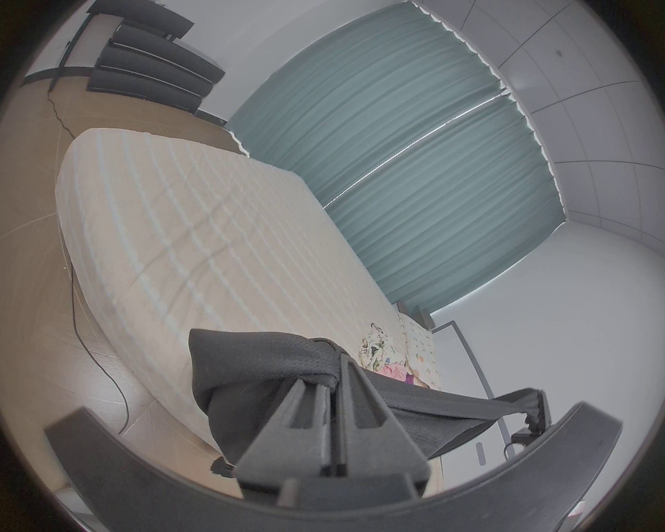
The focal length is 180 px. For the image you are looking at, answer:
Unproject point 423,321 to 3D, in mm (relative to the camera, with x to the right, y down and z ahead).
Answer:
(1011, 609, 1813)

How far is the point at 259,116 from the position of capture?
1.61 metres

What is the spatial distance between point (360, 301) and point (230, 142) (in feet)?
7.67

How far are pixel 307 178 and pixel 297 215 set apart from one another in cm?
103.9

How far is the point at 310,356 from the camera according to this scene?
83 mm

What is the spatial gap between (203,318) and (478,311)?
2.10 metres

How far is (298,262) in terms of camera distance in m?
0.68

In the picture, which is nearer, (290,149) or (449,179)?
(449,179)

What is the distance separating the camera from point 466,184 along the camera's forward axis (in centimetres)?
141.5

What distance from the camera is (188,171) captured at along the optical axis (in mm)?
410

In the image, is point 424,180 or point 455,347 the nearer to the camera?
point 455,347

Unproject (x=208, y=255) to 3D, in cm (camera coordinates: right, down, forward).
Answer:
(-28.0, -2.3, 36.1)

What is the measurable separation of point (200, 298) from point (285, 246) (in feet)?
1.31

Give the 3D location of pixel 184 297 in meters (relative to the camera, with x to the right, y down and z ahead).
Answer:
(-0.270, 0.058, 0.272)

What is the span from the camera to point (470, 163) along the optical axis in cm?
132.9

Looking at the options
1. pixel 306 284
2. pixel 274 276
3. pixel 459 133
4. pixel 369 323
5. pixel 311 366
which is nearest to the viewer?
pixel 311 366

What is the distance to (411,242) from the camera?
1.74m

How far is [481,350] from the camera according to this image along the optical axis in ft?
3.63

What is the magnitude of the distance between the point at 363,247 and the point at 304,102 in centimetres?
169.2

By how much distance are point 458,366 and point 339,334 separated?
122.7 cm

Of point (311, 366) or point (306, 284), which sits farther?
point (306, 284)

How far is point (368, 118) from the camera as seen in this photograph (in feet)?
4.64

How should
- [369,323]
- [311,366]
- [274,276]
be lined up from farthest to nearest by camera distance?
[369,323] → [274,276] → [311,366]
